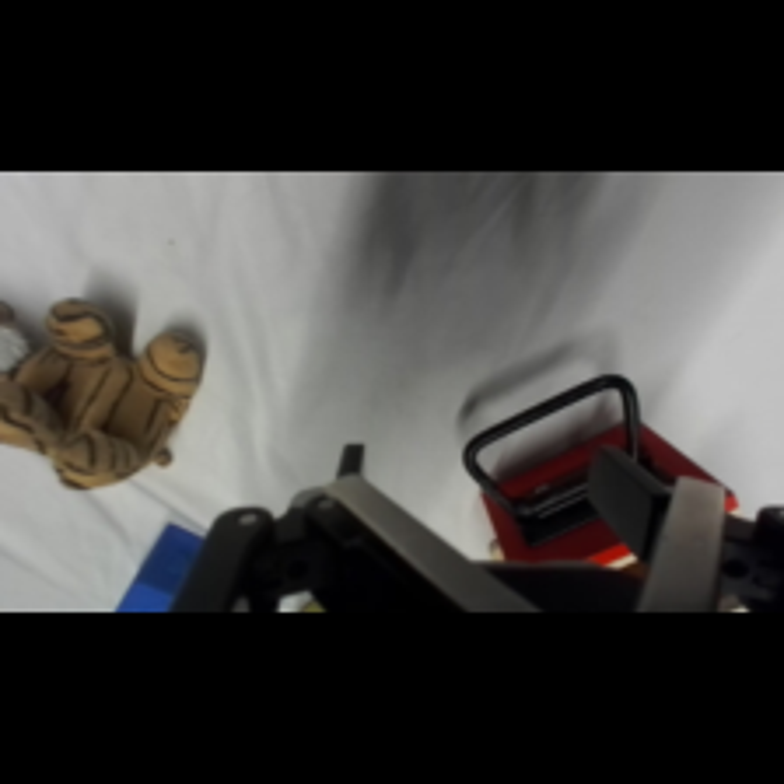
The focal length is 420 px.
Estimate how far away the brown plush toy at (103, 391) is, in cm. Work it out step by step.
Real size ≈ 9.0 cm
Edge pixels: (103, 309), (103, 484)
Apparent size = 484 − 309 = 175 px
Distance from the camera = focal length × real size / apparent size = 420 × 9.0 / 175 = 21.6 cm
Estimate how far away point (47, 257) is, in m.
0.231
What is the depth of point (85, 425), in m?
0.223
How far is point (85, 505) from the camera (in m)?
0.297
